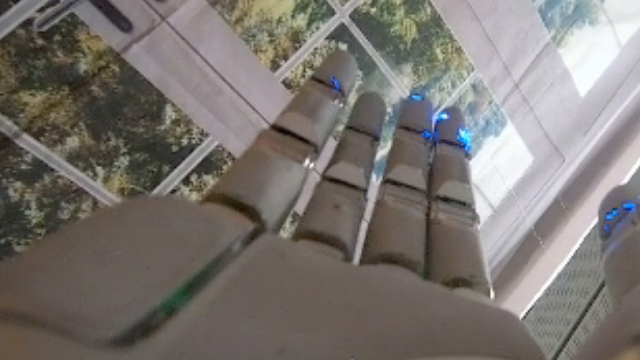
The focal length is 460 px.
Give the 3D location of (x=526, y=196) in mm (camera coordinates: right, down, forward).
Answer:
(365, 29, 766)

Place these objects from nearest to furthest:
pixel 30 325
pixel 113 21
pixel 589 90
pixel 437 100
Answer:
pixel 30 325 < pixel 113 21 < pixel 437 100 < pixel 589 90

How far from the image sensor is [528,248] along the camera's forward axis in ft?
2.557

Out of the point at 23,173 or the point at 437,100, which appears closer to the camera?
the point at 23,173

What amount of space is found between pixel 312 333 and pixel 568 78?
32.51 inches

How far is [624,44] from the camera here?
30.04 inches

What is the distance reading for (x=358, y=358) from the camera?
2.55 inches

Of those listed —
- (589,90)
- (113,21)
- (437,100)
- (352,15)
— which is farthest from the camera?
(589,90)

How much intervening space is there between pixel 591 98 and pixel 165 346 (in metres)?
0.885

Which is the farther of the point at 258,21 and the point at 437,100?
the point at 437,100

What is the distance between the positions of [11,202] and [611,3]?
2.920 ft

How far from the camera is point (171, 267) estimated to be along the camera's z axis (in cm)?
7.3

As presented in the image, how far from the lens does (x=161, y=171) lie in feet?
1.991

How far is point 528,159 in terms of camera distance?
75.2cm

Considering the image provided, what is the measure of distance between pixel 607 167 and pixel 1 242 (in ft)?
2.833

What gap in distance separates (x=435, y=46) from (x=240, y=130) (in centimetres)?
28.7

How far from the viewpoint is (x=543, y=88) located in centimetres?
73.0

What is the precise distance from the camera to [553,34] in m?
0.712

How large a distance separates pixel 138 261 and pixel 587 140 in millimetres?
884

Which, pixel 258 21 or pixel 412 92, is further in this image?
pixel 412 92

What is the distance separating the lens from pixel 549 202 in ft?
2.570

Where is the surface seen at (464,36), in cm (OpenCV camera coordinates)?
(21.7, -20.3, 67.0)

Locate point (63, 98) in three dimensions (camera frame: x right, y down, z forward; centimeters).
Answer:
(-24.1, -7.8, 56.4)
